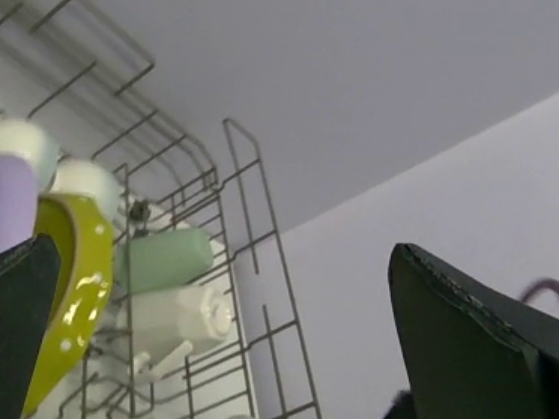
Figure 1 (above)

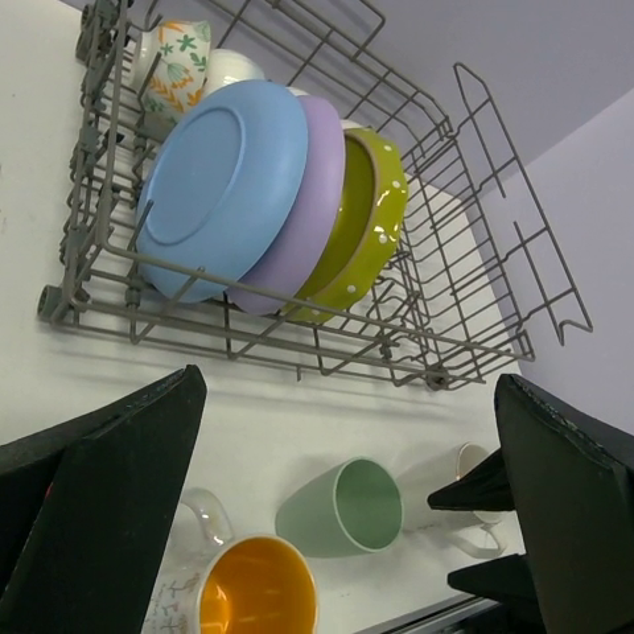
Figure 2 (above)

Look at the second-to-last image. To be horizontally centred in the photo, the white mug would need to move right.
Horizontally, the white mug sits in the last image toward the right.
